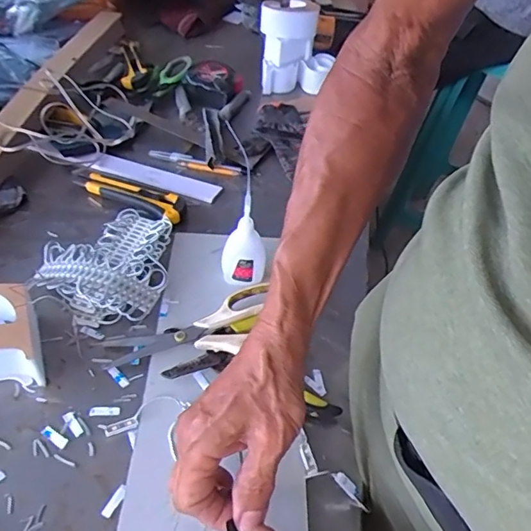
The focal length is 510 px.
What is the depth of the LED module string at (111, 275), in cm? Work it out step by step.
Edges: (32, 279), (166, 279)
Real size across the view ≈ 14.2 cm
Apparent size = 166 − 32 = 134 px
Depth = focal length × real size / apparent size = 510 × 14.2 / 134 = 54.0 cm
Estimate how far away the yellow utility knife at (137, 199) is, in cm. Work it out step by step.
Edges: (74, 171), (183, 213)
Real size across the view ≈ 14.4 cm
Apparent size = √((183 − 74)² + (213 − 171)²) = 117 px
Depth = focal length × real size / apparent size = 510 × 14.4 / 117 = 62.8 cm
